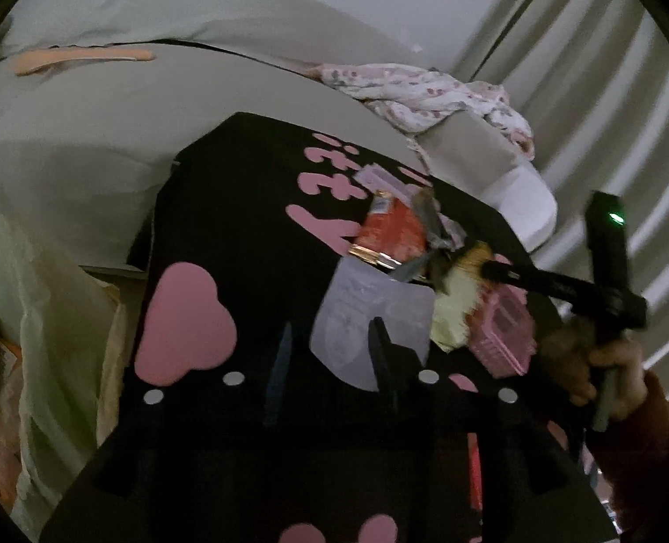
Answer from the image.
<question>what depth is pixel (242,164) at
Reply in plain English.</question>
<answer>The z-distance from the camera to pixel (242,164) is 9.0 inches.</answer>
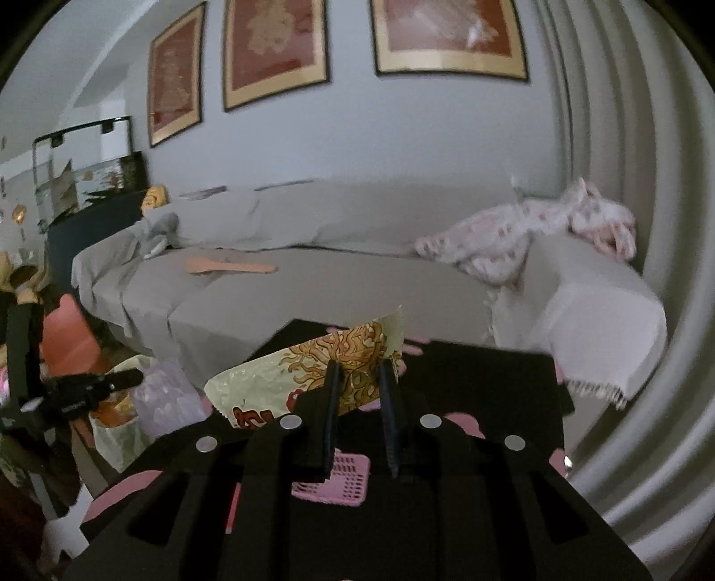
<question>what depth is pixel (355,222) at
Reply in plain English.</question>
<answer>The z-distance from the camera to pixel (355,222) is 41.9 inches.</answer>
